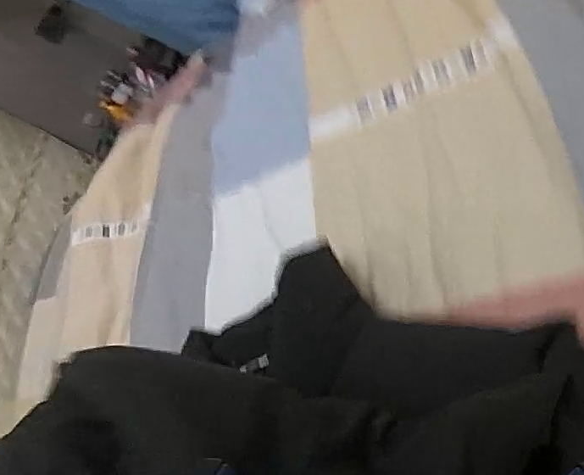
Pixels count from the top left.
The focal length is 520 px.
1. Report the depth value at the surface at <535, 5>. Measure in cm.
35.7 cm from the camera.
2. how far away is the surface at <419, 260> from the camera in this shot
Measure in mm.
Roughly 356 mm from the viewpoint.
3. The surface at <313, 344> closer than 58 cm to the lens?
Yes
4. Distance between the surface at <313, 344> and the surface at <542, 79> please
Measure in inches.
Just about 9.6 in.
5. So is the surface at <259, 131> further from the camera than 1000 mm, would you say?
No
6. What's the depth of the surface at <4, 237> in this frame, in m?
0.980 m from the camera.
